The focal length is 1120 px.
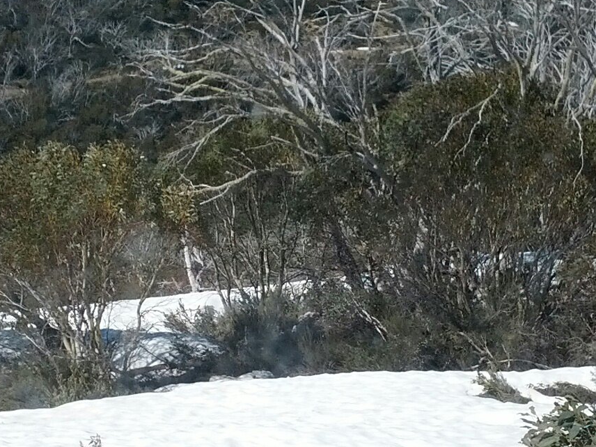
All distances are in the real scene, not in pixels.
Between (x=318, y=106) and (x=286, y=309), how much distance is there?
8.02ft

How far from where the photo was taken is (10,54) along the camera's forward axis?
30326 millimetres

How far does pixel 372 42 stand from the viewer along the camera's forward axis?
592 inches

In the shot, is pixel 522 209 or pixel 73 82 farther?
pixel 73 82

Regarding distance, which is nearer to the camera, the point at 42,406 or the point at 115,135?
the point at 42,406

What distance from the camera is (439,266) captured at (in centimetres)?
1174

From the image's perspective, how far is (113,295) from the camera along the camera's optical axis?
11.0m

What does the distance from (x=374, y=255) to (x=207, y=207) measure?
214cm

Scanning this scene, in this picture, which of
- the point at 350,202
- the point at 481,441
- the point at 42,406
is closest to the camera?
the point at 481,441

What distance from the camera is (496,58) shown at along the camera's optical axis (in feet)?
51.1

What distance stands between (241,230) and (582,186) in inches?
158

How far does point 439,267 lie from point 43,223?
13.5ft

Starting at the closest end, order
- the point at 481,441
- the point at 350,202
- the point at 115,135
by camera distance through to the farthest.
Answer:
1. the point at 481,441
2. the point at 350,202
3. the point at 115,135

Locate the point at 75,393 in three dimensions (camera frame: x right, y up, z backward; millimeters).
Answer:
(-2065, -1580, -10287)

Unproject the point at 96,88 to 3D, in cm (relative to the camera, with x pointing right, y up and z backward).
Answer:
(-523, 348, -2905)

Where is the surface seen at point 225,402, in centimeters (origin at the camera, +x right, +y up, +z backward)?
(-59, -147, -913)

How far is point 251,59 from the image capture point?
44.6 ft

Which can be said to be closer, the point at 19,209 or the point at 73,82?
the point at 19,209

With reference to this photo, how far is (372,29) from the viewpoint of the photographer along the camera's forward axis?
49.2 feet

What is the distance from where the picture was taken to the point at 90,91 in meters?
28.8

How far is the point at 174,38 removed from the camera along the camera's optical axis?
30413mm

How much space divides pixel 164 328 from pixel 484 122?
4449 millimetres

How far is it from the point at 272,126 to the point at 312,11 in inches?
610
